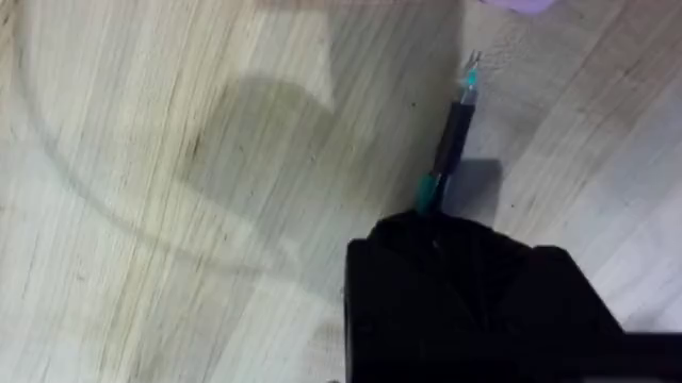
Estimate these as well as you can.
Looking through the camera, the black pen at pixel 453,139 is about 7.4 inches away.
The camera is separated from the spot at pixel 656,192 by 8.3 inches.
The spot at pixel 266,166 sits 7.5 inches from the camera.
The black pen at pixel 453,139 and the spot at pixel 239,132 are 4.0 inches apart.
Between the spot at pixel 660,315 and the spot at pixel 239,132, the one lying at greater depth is the spot at pixel 660,315.
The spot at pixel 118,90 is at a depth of 6.7 inches.
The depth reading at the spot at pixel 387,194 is 7.9 inches.
